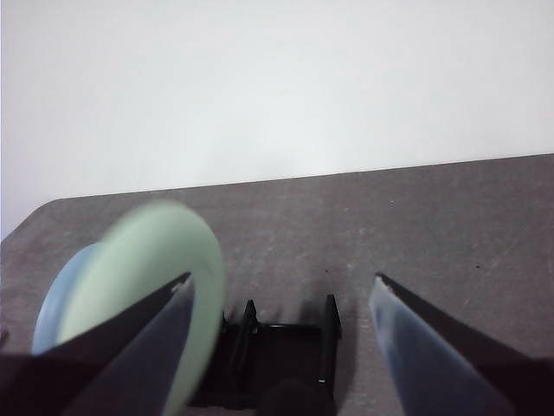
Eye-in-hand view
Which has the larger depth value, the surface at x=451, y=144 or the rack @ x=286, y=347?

Of the surface at x=451, y=144 and the rack @ x=286, y=347, the one with the larger depth is the surface at x=451, y=144.

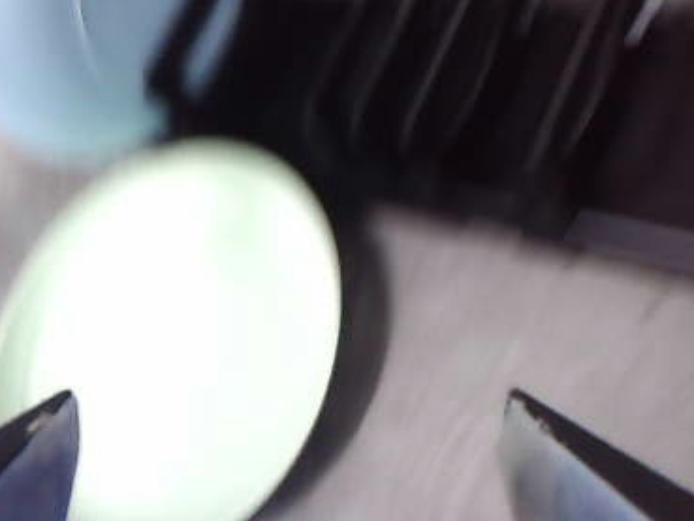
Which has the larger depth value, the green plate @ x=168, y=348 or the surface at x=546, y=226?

Of the green plate @ x=168, y=348 and the surface at x=546, y=226, the one with the larger depth is the green plate @ x=168, y=348.

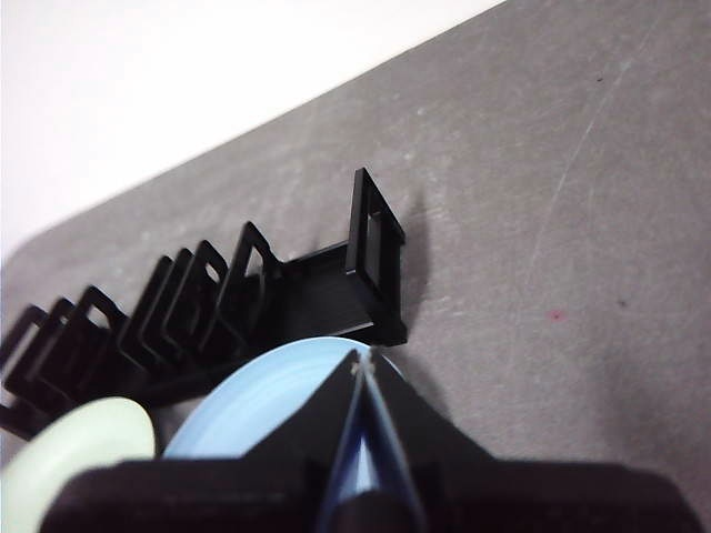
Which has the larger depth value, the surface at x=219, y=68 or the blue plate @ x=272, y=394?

Of the surface at x=219, y=68 and the blue plate @ x=272, y=394, the one with the larger depth is the surface at x=219, y=68.

